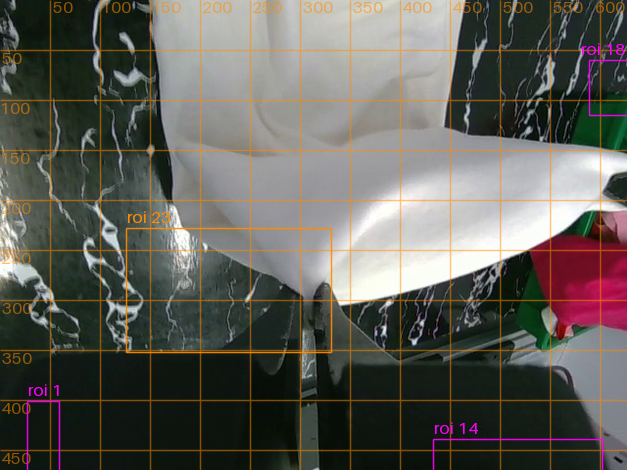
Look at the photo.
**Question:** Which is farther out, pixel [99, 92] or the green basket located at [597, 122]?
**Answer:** The green basket located at [597, 122].

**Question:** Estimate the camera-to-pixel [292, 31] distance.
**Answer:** About 27.0 cm.

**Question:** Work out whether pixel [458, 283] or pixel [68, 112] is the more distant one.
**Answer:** Pixel [458, 283].

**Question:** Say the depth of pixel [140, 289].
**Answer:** About 30.3 cm.

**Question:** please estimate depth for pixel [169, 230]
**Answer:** About 29.6 cm.

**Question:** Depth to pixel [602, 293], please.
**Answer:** About 48.0 cm.

